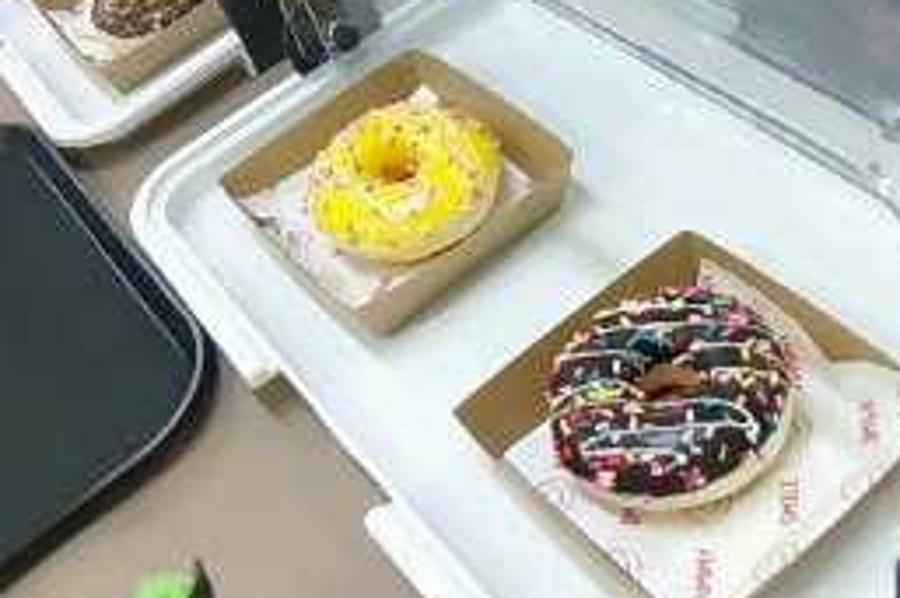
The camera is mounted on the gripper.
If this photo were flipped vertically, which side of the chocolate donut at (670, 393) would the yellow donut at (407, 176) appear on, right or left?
Left.
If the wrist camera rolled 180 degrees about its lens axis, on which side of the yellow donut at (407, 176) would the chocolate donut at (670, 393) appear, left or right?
Left.
